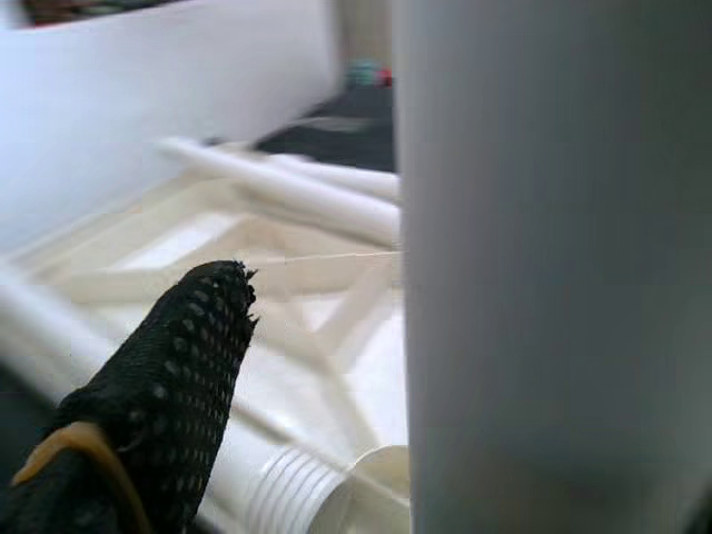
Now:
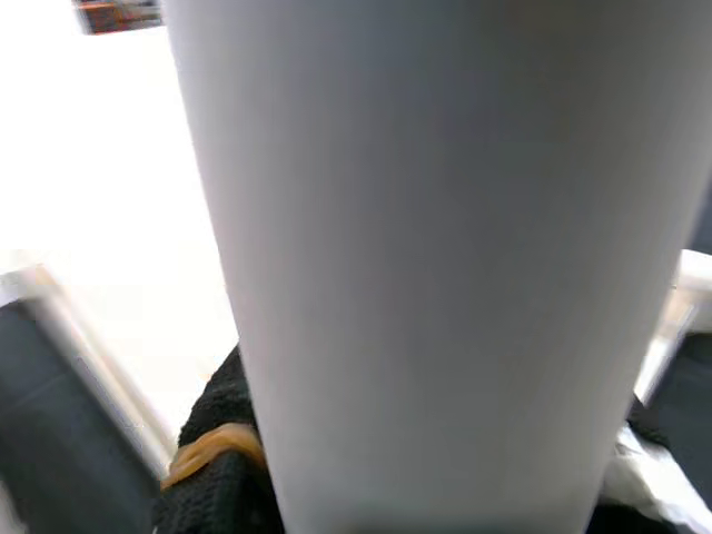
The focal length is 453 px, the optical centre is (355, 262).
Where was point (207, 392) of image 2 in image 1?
on the gripper
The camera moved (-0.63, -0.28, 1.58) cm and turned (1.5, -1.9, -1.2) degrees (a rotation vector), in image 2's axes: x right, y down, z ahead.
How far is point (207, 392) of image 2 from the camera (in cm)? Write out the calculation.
In image 1: it moves with the camera, so can't triangulate
Estimated depth ≈ 7.1 cm
